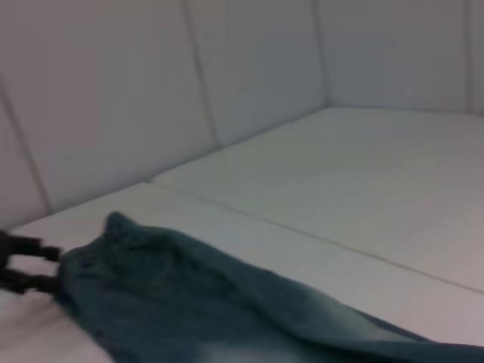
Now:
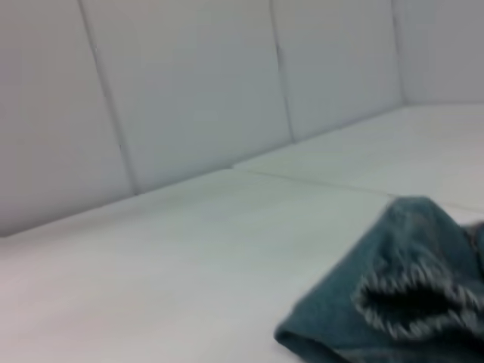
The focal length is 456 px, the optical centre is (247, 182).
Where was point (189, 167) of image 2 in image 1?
[106, 180]
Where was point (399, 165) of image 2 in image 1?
[306, 188]
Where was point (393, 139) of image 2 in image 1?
[309, 151]
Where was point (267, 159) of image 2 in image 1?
[188, 169]
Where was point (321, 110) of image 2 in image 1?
[245, 115]
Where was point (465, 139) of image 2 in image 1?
[371, 157]
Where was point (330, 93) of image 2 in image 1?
[253, 98]
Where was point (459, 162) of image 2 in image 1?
[359, 187]
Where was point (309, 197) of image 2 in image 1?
[217, 225]
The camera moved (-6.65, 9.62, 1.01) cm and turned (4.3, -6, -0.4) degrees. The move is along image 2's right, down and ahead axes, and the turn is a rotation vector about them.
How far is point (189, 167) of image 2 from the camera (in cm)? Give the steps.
In image 1: (106, 180)
Lens distortion: small
Without the rotation = (106, 180) rotated by (-4.3, 6, 0.4) degrees = (157, 213)
Disparity in y = 213 - 167 = 46 px
Pixels from centre = 213 - 182 = 31 px
Depth = (focal length · move down - pixels from centre · move ahead) / disparity = (456 · 9.62 - 31 · 1.01) / 46 = (4386.72 - 31.31) / 46 = 4355.41 / 46 = 94.7 cm
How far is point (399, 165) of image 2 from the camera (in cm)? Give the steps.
In image 1: (306, 188)
Lens distortion: small
Without the rotation = (306, 188) rotated by (-4.3, 6, 0.4) degrees = (356, 223)
Disparity in y = 223 - 165 = 58 px
Pixels from centre = 223 - 182 = 41 px
Depth = (focal length · move down - pixels from centre · move ahead) / disparity = (456 · 9.62 - 41 · 1.01) / 58 = (4386.72 - 41.41) / 58 = 4345.31 / 58 = 74.9 cm
